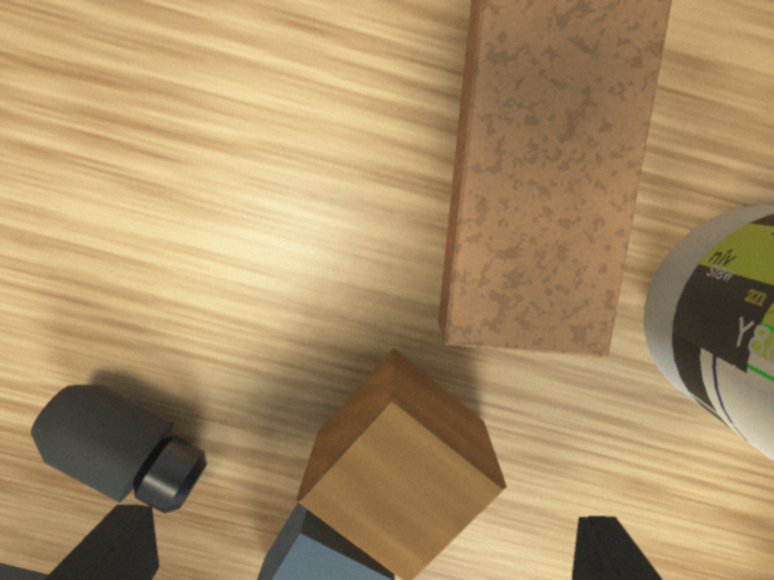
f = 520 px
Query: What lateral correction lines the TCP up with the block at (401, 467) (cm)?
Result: right by 0.7
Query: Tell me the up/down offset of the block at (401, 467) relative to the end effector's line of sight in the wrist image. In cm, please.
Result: up by 0.4
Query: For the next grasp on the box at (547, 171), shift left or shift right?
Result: right
